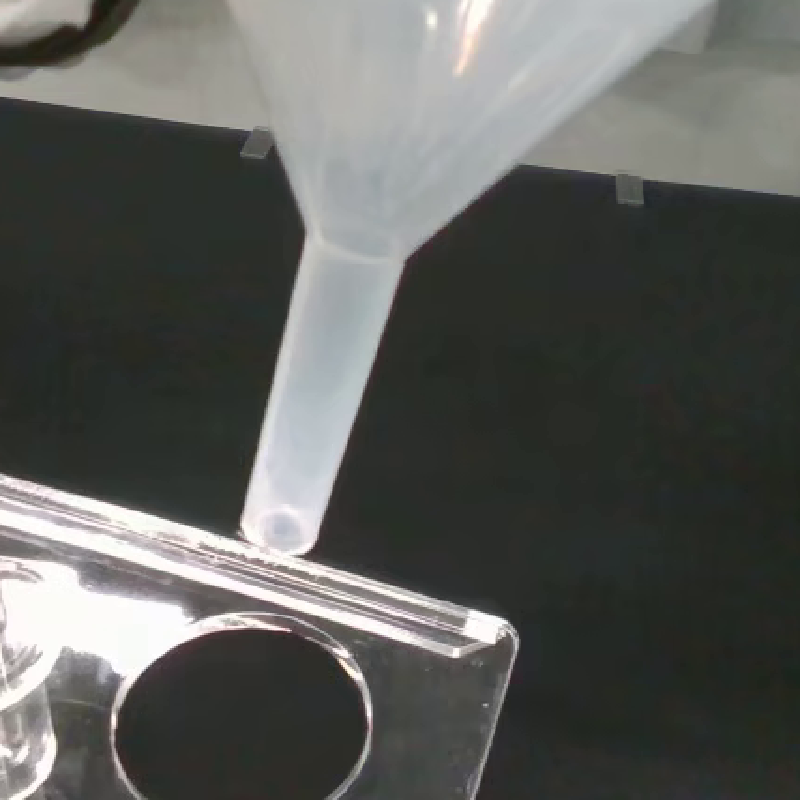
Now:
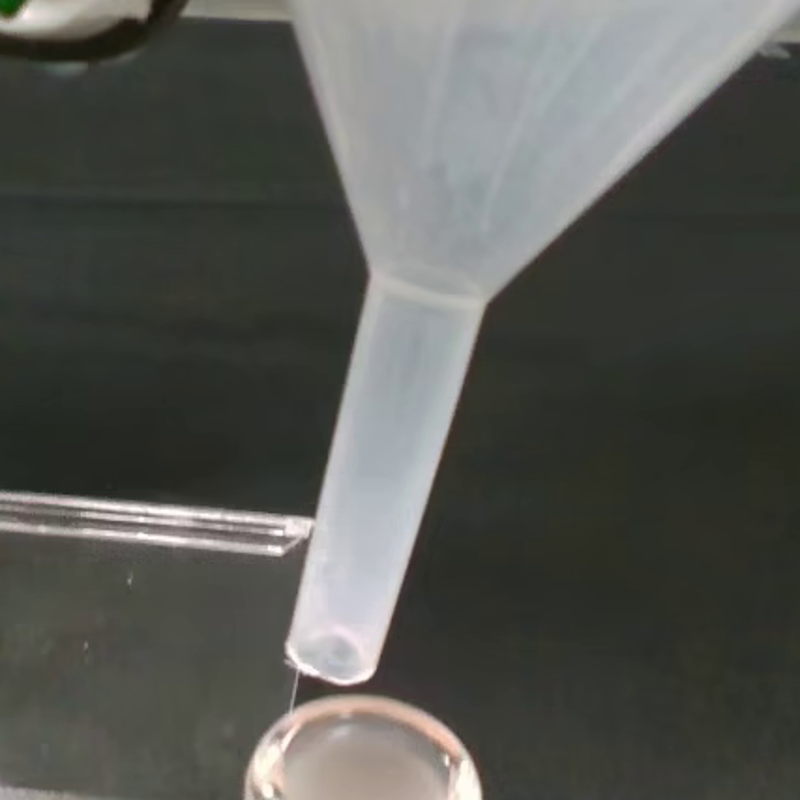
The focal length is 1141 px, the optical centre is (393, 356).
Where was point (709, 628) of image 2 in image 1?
out of view
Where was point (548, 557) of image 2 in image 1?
out of view
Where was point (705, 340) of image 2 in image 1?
out of view
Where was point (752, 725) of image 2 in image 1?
out of view
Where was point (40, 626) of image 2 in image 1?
out of view
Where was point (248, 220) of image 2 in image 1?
[434, 497]
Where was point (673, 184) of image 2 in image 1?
out of view
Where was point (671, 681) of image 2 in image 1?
out of view
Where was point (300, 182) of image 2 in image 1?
[492, 441]
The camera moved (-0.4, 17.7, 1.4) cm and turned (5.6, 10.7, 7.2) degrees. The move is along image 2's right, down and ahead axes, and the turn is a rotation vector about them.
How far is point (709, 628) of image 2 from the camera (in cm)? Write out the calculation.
Same point in image 1: out of view, so can't triangulate
Depth by eye ≈ 29.2 cm
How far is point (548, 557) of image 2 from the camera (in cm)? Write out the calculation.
Same point in image 1: out of view, so can't triangulate
Depth by eye ≈ 31.2 cm
